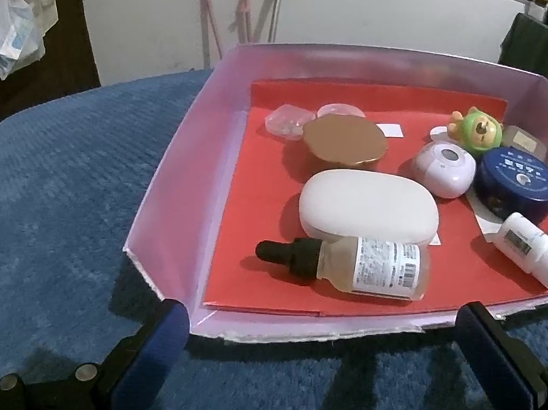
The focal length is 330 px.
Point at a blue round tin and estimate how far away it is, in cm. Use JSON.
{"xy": [516, 185], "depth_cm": 19.0}
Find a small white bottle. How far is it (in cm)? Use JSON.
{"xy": [531, 248], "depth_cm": 15.9}
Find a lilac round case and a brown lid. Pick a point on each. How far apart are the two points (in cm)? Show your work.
Lilac round case: pixel (444, 161), depth ~ 21.0 cm
Brown lid: pixel (344, 142), depth ~ 21.9 cm
Offset in the image plane ~ 7.0 cm
Depth offset = 21.9 - 21.0 = 0.9 cm
Total distance = sqrt(offset in the image plane**2 + depth offset**2) = sqrt(7.0**2 + 0.9**2) = 7.1 cm
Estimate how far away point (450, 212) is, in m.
0.210
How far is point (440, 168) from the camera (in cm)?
20.7
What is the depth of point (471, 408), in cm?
12.1
